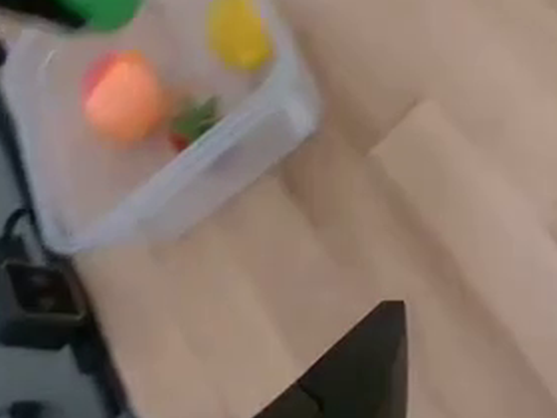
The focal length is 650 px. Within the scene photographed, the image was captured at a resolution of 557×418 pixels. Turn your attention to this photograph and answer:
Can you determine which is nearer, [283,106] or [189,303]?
[283,106]

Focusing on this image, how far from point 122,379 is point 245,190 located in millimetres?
134

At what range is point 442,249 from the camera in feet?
1.007

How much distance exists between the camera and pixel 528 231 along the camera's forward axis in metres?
0.284

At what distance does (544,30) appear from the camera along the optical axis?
307 mm

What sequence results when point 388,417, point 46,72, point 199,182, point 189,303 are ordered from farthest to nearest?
point 46,72
point 189,303
point 199,182
point 388,417

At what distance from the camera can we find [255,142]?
1.140 feet

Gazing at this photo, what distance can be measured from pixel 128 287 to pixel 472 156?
230 mm

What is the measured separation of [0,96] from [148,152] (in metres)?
0.192

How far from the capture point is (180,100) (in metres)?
0.445

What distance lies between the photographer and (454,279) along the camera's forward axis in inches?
11.79

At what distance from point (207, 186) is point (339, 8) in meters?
0.133

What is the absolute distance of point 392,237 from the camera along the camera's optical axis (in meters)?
0.326

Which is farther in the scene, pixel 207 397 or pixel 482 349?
pixel 207 397

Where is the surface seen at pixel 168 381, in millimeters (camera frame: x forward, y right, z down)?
(386, -60, 98)

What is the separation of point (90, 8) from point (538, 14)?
0.212m

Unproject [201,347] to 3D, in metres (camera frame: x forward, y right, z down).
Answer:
(0.378, -0.041, 0.078)

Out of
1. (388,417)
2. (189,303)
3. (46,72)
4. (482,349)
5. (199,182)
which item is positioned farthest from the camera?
(46,72)

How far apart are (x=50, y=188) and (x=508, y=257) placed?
24.7 centimetres

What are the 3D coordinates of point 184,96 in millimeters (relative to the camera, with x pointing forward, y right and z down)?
(444, -58, -73)

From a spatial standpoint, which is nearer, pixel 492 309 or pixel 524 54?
pixel 492 309

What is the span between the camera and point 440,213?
31.3cm

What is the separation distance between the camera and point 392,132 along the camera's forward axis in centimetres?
34.3
